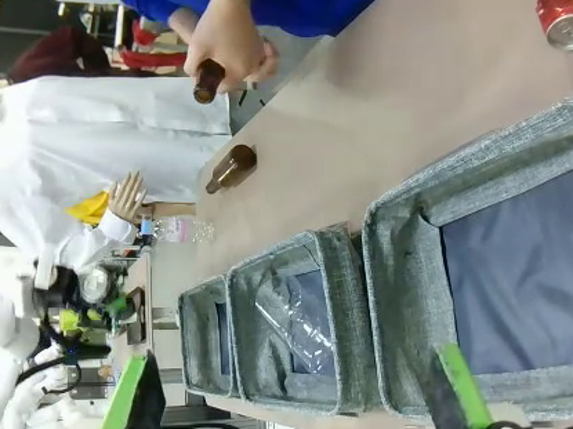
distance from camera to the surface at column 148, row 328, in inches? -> 88.6 in
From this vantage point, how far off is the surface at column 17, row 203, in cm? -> 114.7 cm
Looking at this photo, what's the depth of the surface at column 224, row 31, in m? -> 0.544 m
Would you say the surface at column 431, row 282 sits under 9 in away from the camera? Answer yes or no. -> No
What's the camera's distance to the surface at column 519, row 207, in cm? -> 42.5 cm
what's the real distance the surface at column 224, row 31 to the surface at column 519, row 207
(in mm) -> 369 mm
